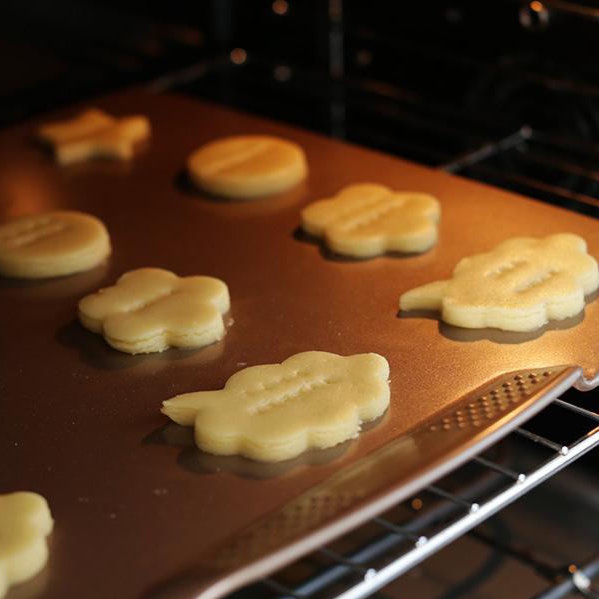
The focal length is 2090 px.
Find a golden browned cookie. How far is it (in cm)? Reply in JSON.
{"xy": [287, 405], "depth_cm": 69.1}
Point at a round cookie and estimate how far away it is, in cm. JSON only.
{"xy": [47, 245], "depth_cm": 81.1}
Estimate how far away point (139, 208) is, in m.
0.86
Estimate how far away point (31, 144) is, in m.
0.93
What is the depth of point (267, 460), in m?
0.68
